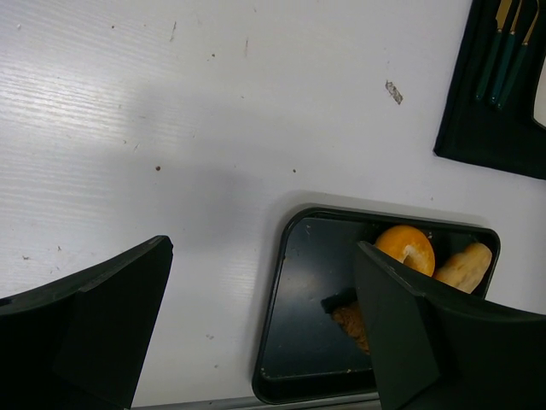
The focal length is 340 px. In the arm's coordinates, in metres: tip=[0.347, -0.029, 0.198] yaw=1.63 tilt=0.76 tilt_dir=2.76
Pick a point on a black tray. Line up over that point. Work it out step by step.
Black tray: pixel (308, 360)
Where the gripper would land: (194, 187)
Gap right in the picture ≈ 0.133 m
Gap up in the picture ≈ -0.227 m
Picture right, in the arm's axes = (cos(yaw), sin(yaw)) = (cos(1.63), sin(1.63)) = (-0.059, 0.998)
Picture up, in the arm's axes = (-sin(yaw), cos(yaw)) = (-0.998, -0.059)
Move = gap right × picture right + gap up × picture up = 0.133 × (-0.059, 0.998) + (-0.227) × (-0.998, -0.059) = (0.219, 0.146) m
Goal = tip + move = (0.347, -0.029) + (0.219, 0.146) = (0.566, 0.117) m
Distance to move = √(0.219² + 0.146²) = 0.263 m
Lined up already (within 0.02 m)? 0.263 ≥ 0.02, so no
